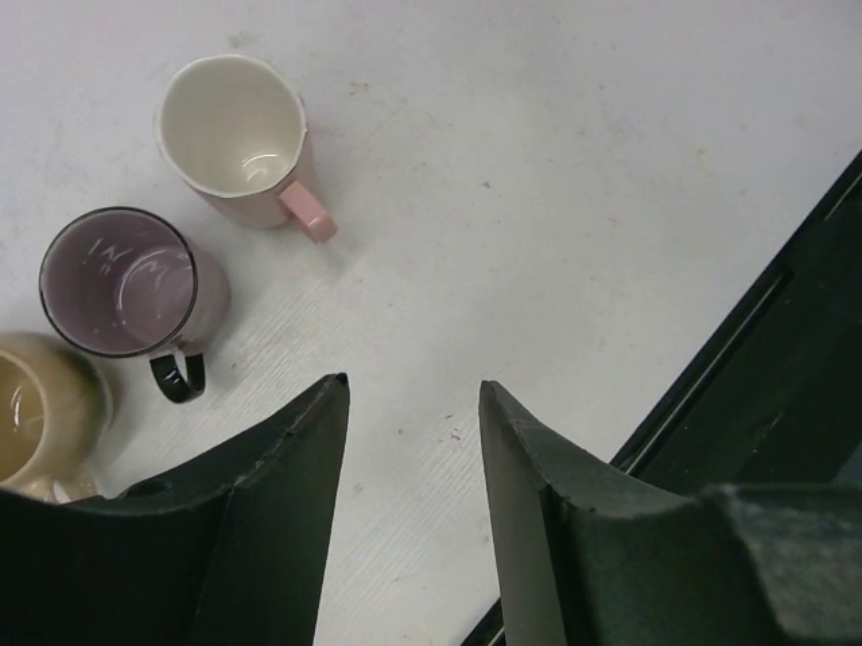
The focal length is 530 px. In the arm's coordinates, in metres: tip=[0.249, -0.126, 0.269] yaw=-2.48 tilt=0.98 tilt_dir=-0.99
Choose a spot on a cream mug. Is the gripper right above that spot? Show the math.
Cream mug: at (55, 396)
Spot straight below the gripper: (387, 380)
Offset right in the image ≈ -0.192 m
Offset up in the image ≈ -0.010 m
Image right, in the arm's axes = (cos(yaw), sin(yaw)) = (cos(-2.48), sin(-2.48)) = (-0.789, -0.614)
Image up, in the arm's axes = (-sin(yaw), cos(yaw)) = (0.614, -0.789)
Move = offset right * image right + offset up * image up = -0.192 * (-0.789, -0.614) + (-0.010) * (0.614, -0.789) = (0.145, 0.126) m
Target = tip + move = (0.249, -0.126) + (0.145, 0.126) = (0.394, 0.000) m
Distance to move = sqrt(0.145^2 + 0.126^2) = 0.192 m
Lined up (within 0.02 m)? 0.192 >= 0.02, so no
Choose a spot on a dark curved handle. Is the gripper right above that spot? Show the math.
Dark curved handle: at (178, 389)
Spot straight below the gripper: (387, 380)
Offset right in the image ≈ -0.128 m
Offset up in the image ≈ -0.006 m
Image right, in the arm's axes = (cos(yaw), sin(yaw)) = (cos(-2.48), sin(-2.48)) = (-0.789, -0.614)
Image up, in the arm's axes = (-sin(yaw), cos(yaw)) = (0.614, -0.789)
Move = offset right * image right + offset up * image up = -0.128 * (-0.789, -0.614) + (-0.006) * (0.614, -0.789) = (0.097, 0.083) m
Target = tip + move = (0.249, -0.126) + (0.097, 0.083) = (0.346, -0.043) m
Distance to move = sqrt(0.097^2 + 0.083^2) = 0.128 m
Lined up (within 0.02 m)? 0.128 >= 0.02, so no
